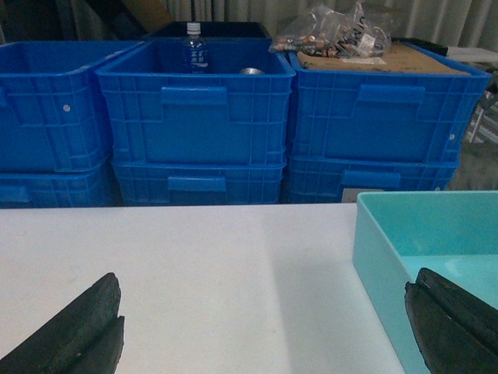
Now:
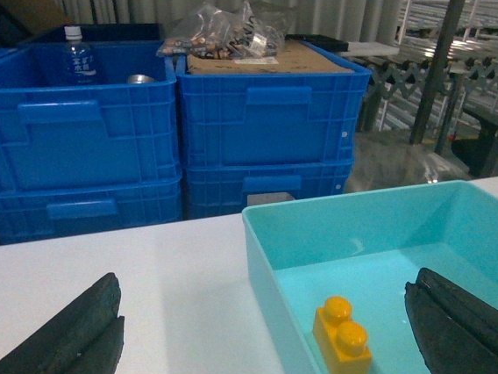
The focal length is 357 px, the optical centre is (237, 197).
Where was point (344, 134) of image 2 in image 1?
[451, 137]
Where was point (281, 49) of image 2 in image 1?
[387, 50]
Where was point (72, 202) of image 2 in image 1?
[189, 177]
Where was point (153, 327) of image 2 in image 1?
[267, 290]
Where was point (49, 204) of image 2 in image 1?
[170, 176]
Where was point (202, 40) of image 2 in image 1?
[312, 39]
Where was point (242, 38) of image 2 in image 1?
[350, 38]
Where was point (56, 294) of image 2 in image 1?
[180, 252]
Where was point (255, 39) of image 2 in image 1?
[364, 39]
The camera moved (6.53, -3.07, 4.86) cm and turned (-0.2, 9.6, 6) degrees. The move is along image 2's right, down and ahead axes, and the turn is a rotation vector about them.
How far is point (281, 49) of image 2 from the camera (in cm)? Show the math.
In image 1: (387, 50)
Lens distortion: small
Without the rotation = (387, 50) rotated by (0.2, -9.6, -6) degrees = (306, 45)
Parallax in x = 306 − 281 = 25 px
Pixels from centre = 306 − 237 = 69 px
Depth = (focal length × move right − pixels from centre × move ahead) / parallax = (357 × 6.53 − 69 × 4.86) / 25 = (2331.21 − 335.34) / 25 = 1995.87 / 25 = 79.8 cm
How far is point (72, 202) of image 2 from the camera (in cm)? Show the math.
In image 1: (189, 177)
Lens distortion: small
Without the rotation = (189, 177) rotated by (0.2, -9.6, -6) degrees = (124, 184)
Parallax in x = 124 − 72 = 52 px
Pixels from centre = 124 − 237 = -113 px
Depth = (focal length × move right − pixels from centre × move ahead) / parallax = (357 × 6.53 − (-113) × 4.86) / 52 = (2331.21 − (-549.18)) / 52 = 2880.39 / 52 = 55.4 cm
